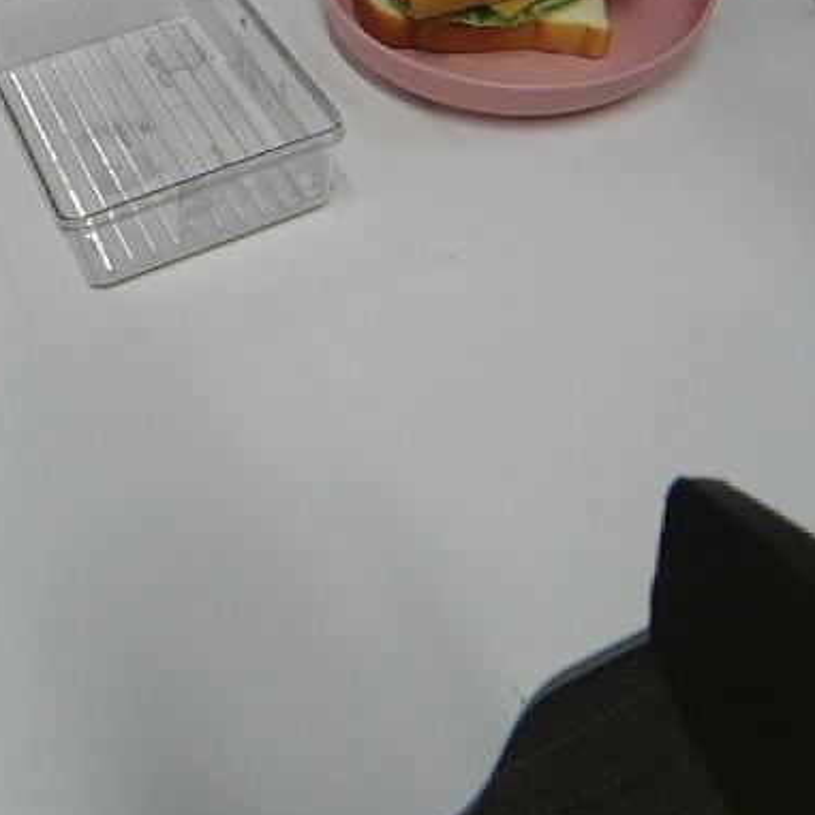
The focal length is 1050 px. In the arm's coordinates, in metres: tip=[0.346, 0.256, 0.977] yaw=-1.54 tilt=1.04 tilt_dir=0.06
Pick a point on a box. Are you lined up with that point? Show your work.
Box: at (176, 133)
Going straight down, the gripper lands: below the image
Offset right in the image ≈ -0.055 m
Offset up in the image ≈ 0.344 m
Image right, in the arm's axes = (cos(yaw), sin(yaw)) = (cos(-1.54), sin(-1.54)) = (0.031, -1.000)
Image up, in the arm's axes = (-sin(yaw), cos(yaw)) = (1.000, 0.031)
Move = offset right * image right + offset up * image up = -0.055 * (0.031, -1.000) + 0.344 * (1.000, 0.031) = (0.342, 0.066) m
Goal = tip + move = (0.346, 0.256) + (0.342, 0.066) = (0.688, 0.322) m
Distance to move = sqrt(0.342^2 + 0.066^2) = 0.348 m
Lined up (within 0.02 m)? 0.348 >= 0.02, so no
